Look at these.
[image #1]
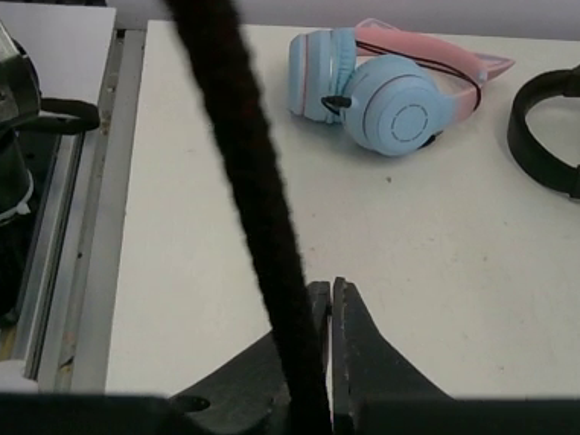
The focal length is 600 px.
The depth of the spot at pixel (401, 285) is 419 mm.
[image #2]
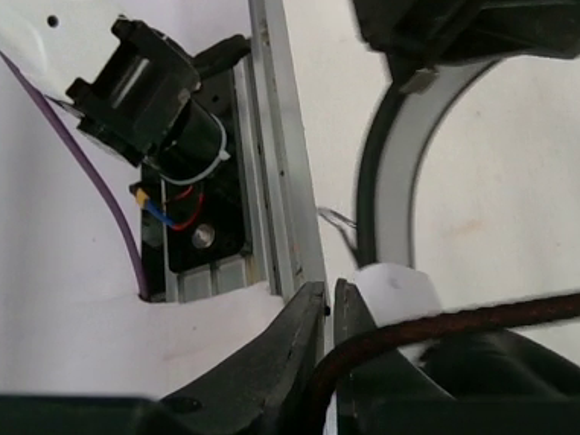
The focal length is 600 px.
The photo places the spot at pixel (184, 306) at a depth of 468 mm.
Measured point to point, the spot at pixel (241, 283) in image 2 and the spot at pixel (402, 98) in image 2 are 286 mm apart.
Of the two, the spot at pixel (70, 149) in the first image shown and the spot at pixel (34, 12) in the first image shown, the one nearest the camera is the spot at pixel (70, 149) in the first image shown.
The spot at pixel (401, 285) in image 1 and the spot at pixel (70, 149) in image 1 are 285 mm apart.
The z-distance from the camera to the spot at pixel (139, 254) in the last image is 503 mm.
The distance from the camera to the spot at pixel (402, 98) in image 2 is 192 mm.
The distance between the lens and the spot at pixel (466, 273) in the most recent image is 381 mm.
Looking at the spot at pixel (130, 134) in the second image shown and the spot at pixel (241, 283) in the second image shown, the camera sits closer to the spot at pixel (130, 134) in the second image shown.
